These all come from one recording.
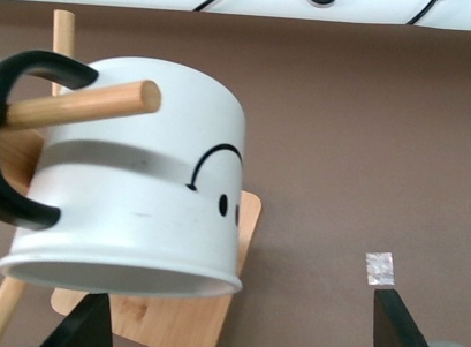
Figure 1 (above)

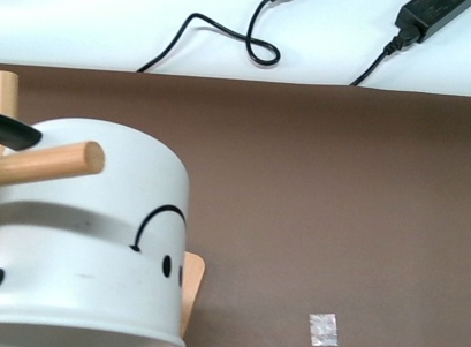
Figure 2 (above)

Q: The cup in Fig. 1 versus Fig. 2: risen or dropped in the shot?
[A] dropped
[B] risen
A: [B]
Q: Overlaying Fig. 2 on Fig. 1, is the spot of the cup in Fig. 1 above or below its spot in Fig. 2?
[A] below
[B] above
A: [B]
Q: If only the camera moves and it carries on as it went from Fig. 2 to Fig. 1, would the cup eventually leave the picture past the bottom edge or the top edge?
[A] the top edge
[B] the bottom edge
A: [A]
